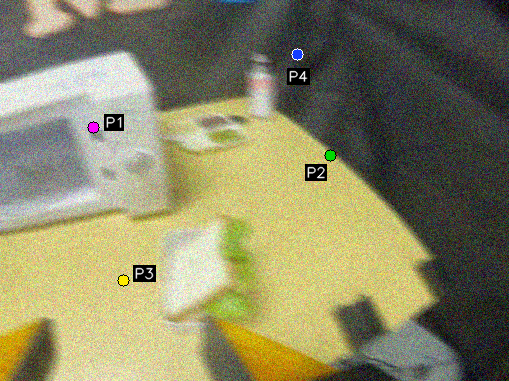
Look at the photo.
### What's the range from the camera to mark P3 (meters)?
0.375 m

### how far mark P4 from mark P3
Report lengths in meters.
0.865 m

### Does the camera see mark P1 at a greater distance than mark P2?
no

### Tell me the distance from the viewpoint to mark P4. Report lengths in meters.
0.849 m

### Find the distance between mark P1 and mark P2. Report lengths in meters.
0.493 m

